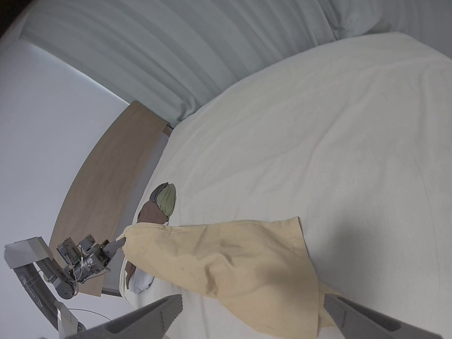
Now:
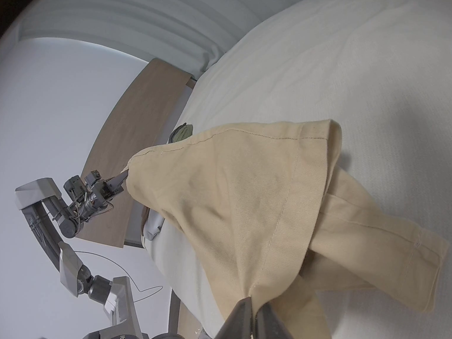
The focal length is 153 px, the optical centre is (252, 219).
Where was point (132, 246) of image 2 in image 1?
[110, 295]
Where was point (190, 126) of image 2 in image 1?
[172, 187]
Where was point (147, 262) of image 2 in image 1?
[125, 311]
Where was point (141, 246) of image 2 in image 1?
[118, 294]
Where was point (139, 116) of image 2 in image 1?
[116, 162]
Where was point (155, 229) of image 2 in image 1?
[145, 285]
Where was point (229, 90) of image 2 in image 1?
[212, 165]
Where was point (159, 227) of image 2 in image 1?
[149, 284]
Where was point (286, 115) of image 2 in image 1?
[266, 220]
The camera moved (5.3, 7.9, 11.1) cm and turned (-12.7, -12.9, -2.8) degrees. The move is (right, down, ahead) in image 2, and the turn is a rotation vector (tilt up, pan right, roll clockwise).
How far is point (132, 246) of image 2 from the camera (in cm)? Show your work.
Same point in image 1: (110, 295)
Lens distortion: too large to triangulate
Estimated depth ≈ 83.1 cm
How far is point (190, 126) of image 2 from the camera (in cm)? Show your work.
Same point in image 1: (172, 187)
Lens distortion: too large to triangulate
Estimated depth ≈ 55.1 cm
